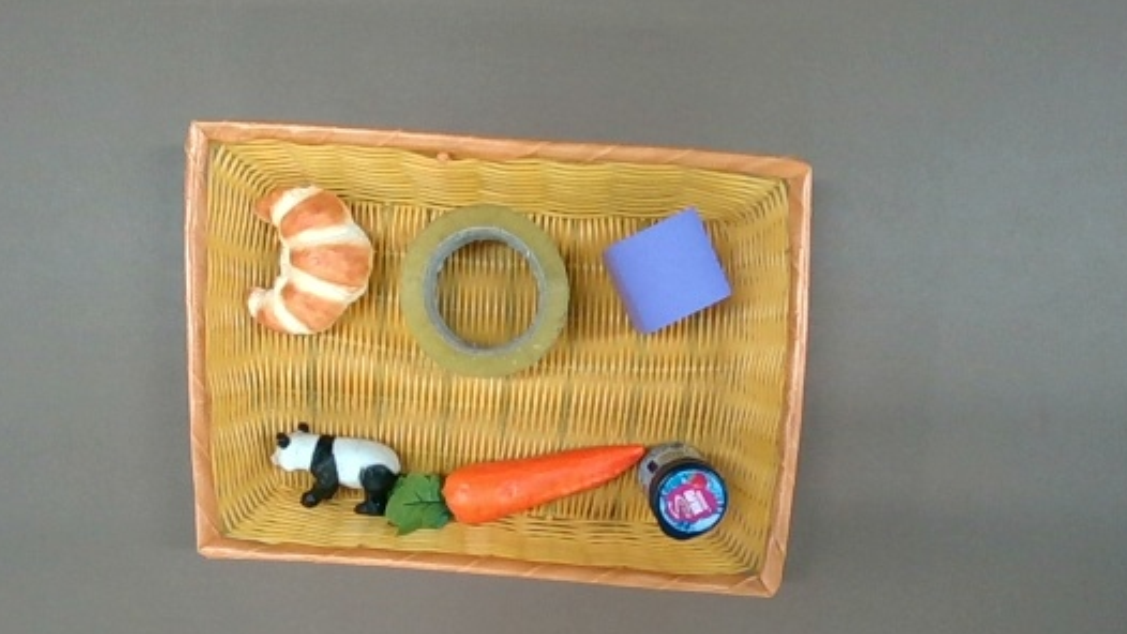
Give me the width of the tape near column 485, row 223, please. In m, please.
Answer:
I'd say 0.109 m.
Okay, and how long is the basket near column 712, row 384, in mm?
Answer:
I'd put the basket near column 712, row 384 at 400 mm.
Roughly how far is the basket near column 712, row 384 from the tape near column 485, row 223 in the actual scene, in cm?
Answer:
~19.6 cm
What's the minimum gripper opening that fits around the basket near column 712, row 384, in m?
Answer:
Best guess: 0.279 m.
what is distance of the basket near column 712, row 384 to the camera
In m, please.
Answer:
Depth: 0.589 m.
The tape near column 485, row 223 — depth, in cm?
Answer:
Looks like 53.5 cm.
